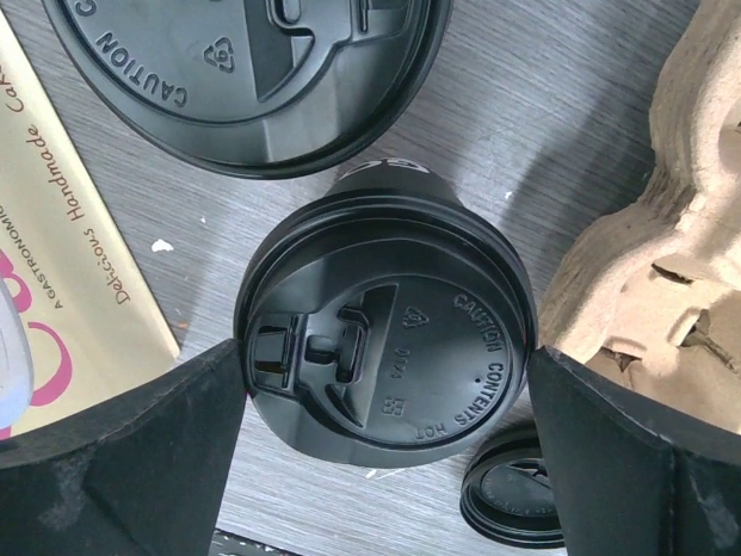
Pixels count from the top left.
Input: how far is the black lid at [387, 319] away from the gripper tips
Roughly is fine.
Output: 2 centimetres.
